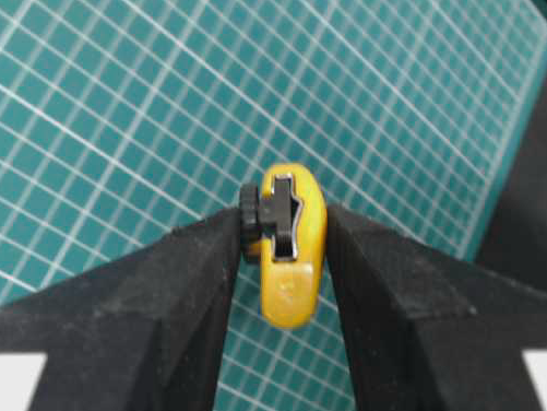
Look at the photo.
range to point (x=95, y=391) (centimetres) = 7.5
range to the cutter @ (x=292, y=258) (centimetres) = 14.7
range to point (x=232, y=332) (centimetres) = 26.3
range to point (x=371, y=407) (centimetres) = 11.8
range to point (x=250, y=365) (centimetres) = 26.7
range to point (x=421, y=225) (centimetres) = 31.8
